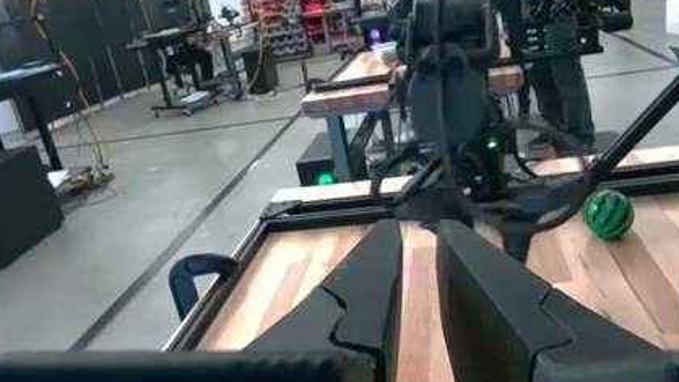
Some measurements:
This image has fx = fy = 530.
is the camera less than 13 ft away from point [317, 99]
Yes.
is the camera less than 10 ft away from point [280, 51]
No.
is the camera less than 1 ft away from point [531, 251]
No.
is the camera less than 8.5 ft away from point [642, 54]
No.
